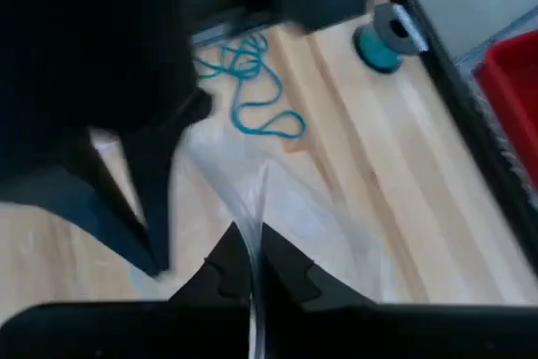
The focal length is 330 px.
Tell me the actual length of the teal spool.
My estimate is 64 millimeters.
